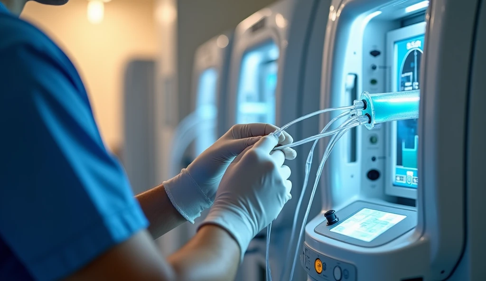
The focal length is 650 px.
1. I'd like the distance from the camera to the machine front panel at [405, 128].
Close to 1209 mm.
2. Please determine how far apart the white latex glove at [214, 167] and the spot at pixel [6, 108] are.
approx 437 mm
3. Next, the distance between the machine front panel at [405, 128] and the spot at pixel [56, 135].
About 661 mm, straight-line.
